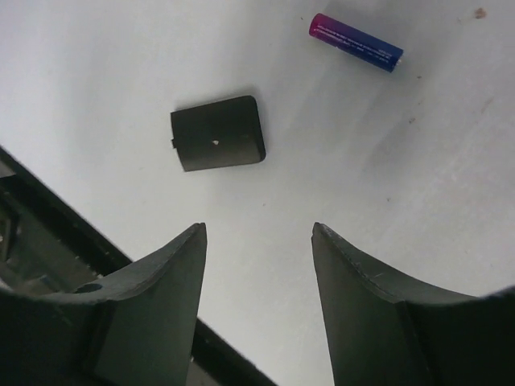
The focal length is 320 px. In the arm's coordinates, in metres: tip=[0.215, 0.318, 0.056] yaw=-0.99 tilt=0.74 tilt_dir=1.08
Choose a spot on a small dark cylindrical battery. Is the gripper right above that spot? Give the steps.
Small dark cylindrical battery: at (336, 34)
Spot straight below the gripper: (287, 207)
Offset right in the image ≈ 0.027 m
Offset up in the image ≈ 0.087 m
Image right, in the arm's axes = (cos(yaw), sin(yaw)) = (cos(-0.99), sin(-0.99)) = (0.549, -0.836)
Image up, in the arm's axes = (-sin(yaw), cos(yaw)) = (0.836, 0.549)
Move = offset right × image right + offset up × image up = 0.027 × (0.549, -0.836) + 0.087 × (0.836, 0.549) = (0.088, 0.025) m
New position = tip + move = (0.215, 0.318) + (0.088, 0.025) = (0.303, 0.343) m
Distance to move = √(0.088² + 0.025²) = 0.091 m
Lined up (within 0.02 m)? 0.091 ≥ 0.02, so no
